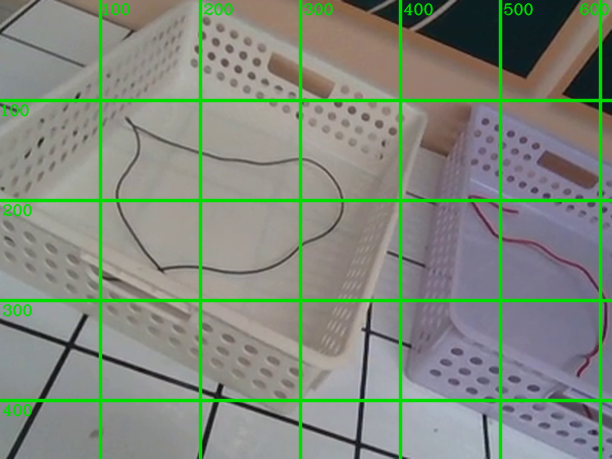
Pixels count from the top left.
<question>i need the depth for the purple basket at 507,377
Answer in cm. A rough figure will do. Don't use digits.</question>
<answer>forty-one centimetres</answer>
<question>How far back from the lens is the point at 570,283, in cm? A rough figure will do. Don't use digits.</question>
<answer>sixty-one centimetres</answer>
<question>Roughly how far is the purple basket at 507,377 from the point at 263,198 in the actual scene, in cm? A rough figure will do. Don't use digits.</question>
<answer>twenty-five centimetres</answer>
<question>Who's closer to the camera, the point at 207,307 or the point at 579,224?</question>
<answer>the point at 207,307</answer>
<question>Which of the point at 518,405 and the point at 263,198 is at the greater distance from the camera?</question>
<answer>the point at 263,198</answer>
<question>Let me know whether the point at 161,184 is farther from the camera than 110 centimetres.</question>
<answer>nope</answer>
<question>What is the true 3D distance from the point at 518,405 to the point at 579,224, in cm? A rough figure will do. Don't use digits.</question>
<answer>thirty-two centimetres</answer>
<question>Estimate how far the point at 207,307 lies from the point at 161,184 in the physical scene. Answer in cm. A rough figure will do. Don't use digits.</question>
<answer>twenty centimetres</answer>
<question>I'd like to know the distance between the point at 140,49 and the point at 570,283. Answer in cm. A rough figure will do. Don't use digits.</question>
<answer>forty-six centimetres</answer>
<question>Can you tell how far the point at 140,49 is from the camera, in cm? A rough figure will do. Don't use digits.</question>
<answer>fifty-one centimetres</answer>
